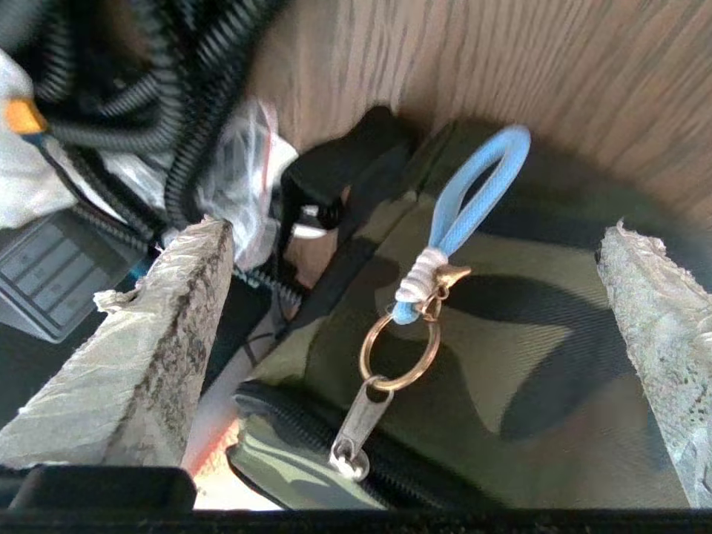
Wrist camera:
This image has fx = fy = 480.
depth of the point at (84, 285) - 45 centimeters
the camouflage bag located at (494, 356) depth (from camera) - 16 centimeters
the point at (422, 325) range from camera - 17 centimeters
